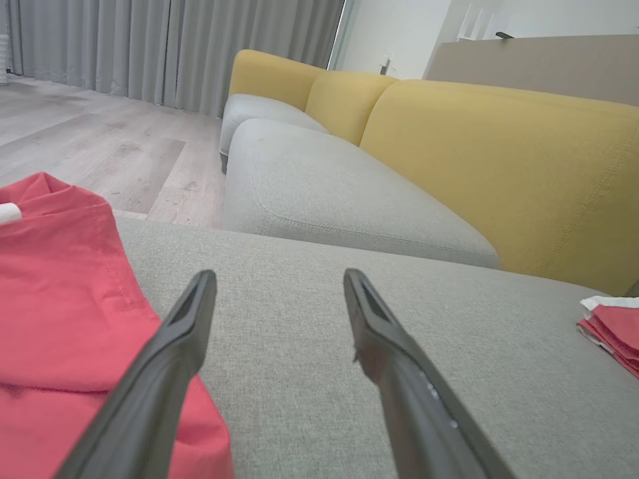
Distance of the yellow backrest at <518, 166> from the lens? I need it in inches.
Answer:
Around 31.6 in.
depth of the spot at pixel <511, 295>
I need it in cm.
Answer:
Somewhere near 42.1 cm.
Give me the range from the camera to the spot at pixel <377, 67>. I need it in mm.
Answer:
It's roughly 2303 mm from the lens.
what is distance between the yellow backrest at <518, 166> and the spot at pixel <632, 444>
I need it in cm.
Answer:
Straight line: 68.5 cm.
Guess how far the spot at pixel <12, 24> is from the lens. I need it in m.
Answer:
Close to 2.462 m.
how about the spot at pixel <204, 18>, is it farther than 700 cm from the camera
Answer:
no
